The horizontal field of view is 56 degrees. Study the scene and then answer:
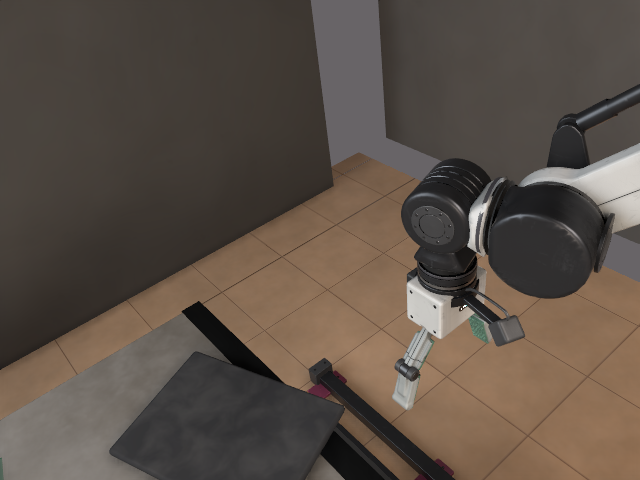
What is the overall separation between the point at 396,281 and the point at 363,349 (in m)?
0.363

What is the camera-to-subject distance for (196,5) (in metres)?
2.074

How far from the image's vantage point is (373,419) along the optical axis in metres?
1.768

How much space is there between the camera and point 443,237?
574 millimetres

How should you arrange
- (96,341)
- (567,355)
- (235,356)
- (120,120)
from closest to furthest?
(235,356)
(567,355)
(120,120)
(96,341)

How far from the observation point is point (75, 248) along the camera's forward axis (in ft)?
7.097

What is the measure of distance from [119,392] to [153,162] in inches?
53.34

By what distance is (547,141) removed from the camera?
2409 millimetres

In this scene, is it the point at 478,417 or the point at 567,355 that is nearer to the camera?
the point at 478,417

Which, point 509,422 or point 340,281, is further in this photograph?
point 340,281

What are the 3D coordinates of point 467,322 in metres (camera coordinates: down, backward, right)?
(0.288, -2.083, 0.516)

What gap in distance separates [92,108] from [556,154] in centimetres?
177.1

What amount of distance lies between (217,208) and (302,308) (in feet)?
1.946

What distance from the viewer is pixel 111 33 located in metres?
1.931

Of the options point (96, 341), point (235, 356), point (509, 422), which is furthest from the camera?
point (96, 341)

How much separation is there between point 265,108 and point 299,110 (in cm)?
18.0

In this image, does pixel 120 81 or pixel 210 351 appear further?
pixel 120 81

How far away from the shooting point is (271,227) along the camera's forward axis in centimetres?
267.9

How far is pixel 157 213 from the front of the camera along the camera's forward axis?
2.322 metres

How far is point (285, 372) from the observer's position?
2002 millimetres

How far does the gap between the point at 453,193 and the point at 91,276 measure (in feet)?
6.468

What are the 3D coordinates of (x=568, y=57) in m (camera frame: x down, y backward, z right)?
(-0.663, -2.166, 0.903)

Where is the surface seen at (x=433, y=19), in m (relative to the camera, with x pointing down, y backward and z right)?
(-0.953, -2.576, 0.491)
